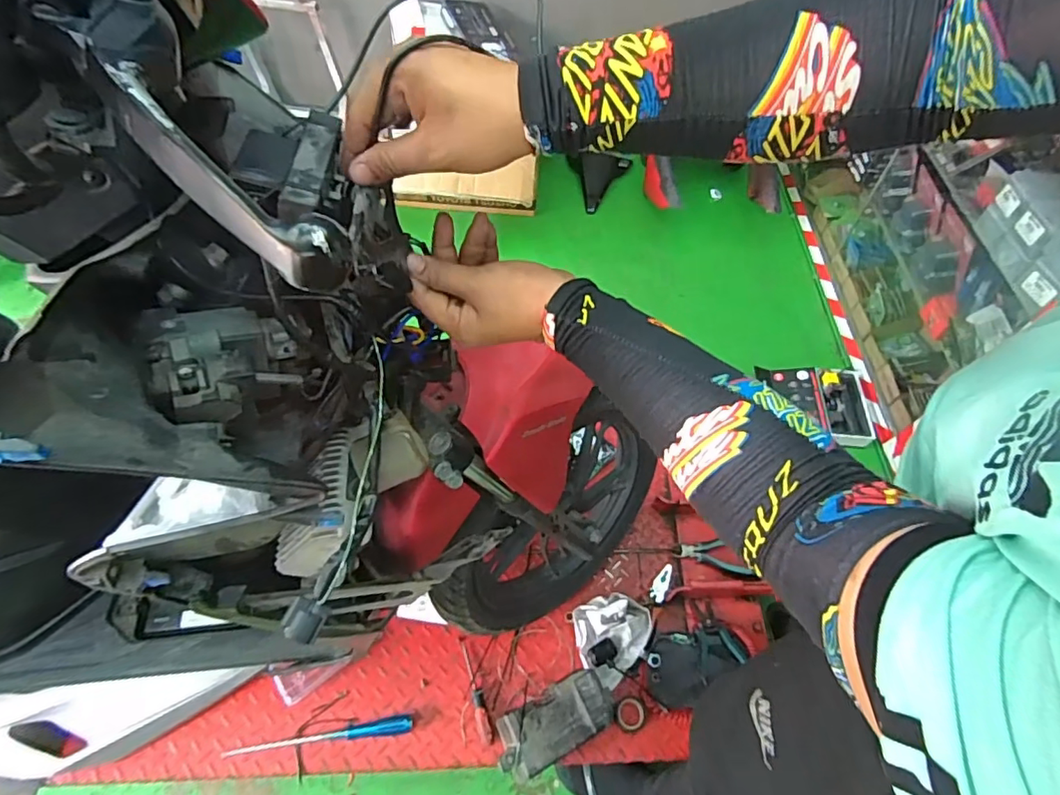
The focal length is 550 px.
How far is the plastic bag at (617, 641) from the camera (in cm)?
101.4
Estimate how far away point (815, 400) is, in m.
1.510
